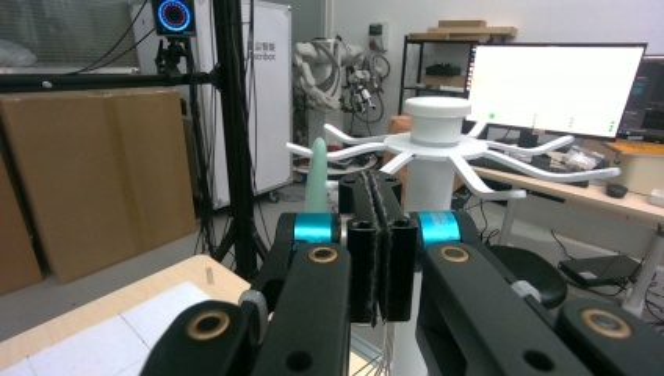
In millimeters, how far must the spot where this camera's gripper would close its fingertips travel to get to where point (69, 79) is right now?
1244

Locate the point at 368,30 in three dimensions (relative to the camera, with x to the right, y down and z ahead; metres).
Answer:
(0.350, -1.512, 3.281)

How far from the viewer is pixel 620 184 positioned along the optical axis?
123.6cm

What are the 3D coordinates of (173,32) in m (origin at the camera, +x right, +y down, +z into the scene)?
(-0.519, -0.503, 1.099)

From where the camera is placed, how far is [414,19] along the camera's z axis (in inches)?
117.48

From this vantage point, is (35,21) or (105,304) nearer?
(105,304)

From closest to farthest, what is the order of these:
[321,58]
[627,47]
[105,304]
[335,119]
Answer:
[105,304] → [627,47] → [321,58] → [335,119]

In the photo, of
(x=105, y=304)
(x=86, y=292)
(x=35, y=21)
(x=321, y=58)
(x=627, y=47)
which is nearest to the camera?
(x=105, y=304)

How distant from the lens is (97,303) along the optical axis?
2.136ft

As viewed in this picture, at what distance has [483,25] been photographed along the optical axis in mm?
2589

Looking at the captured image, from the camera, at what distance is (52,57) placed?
82.69 inches

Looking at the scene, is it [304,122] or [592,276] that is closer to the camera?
[592,276]

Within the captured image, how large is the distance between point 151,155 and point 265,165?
2.730 feet

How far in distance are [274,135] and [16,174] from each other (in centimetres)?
144.4

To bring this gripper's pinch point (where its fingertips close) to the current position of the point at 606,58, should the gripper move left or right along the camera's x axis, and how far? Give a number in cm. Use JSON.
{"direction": "right", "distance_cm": 100.5}

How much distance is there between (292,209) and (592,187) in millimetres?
1828

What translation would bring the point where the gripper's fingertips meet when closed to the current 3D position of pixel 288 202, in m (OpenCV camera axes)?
(-0.348, 0.118, 2.541)

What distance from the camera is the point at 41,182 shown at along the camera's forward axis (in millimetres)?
1522

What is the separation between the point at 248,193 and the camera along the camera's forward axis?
1546 mm

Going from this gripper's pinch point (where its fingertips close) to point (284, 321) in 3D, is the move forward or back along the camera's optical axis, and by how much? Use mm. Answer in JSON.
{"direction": "back", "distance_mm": 61}

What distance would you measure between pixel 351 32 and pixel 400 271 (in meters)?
3.70

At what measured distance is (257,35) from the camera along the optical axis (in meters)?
2.15

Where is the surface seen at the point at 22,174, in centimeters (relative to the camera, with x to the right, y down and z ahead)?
(-135.8, -5.4, 148.0)

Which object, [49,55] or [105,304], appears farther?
[49,55]

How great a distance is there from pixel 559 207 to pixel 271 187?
6.107 feet

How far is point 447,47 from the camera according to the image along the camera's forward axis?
9.475ft

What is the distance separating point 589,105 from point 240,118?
1398 millimetres
